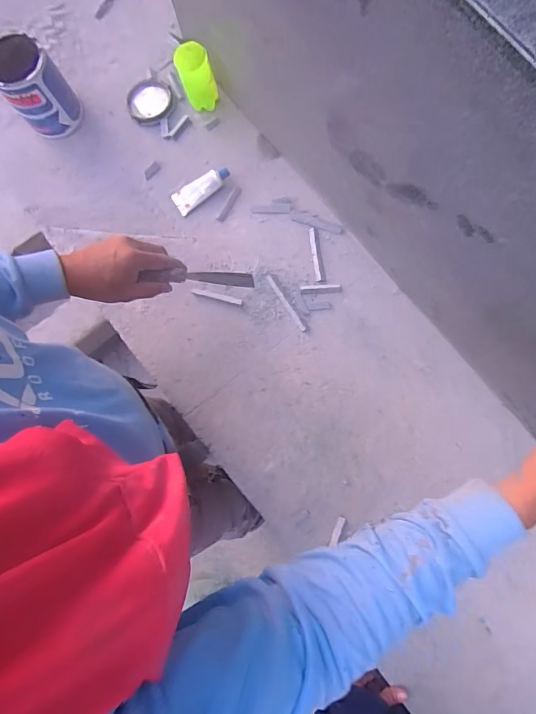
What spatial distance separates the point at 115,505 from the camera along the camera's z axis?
23.8cm

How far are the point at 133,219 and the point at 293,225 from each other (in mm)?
293

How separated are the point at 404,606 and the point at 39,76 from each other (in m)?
0.912

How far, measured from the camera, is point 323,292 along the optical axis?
0.713m

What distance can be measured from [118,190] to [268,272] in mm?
332

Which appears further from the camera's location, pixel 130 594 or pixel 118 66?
pixel 118 66

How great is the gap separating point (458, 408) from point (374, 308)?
0.212 meters

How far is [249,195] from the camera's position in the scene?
76.8 centimetres

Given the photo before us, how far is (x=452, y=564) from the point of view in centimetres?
31.4

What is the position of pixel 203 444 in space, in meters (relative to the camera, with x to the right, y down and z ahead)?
(-0.104, 0.147, 0.701)

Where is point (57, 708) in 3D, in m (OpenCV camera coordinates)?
(-0.080, 0.135, 0.163)

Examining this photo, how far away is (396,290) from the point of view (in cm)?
69.7

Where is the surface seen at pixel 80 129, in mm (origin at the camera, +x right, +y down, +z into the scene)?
(-352, -433, 845)

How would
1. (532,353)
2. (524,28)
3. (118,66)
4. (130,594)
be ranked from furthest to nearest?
(118,66) > (532,353) > (524,28) > (130,594)

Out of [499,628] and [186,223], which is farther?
[186,223]

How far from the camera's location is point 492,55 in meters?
0.297

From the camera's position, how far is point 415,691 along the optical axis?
0.594 m

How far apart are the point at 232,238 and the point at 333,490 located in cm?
46.8

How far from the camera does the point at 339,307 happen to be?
70.6cm

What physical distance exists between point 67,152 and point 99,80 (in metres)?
0.160

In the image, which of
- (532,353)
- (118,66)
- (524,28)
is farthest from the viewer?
(118,66)

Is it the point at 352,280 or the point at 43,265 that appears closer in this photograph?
the point at 43,265

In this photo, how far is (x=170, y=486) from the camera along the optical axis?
267 mm
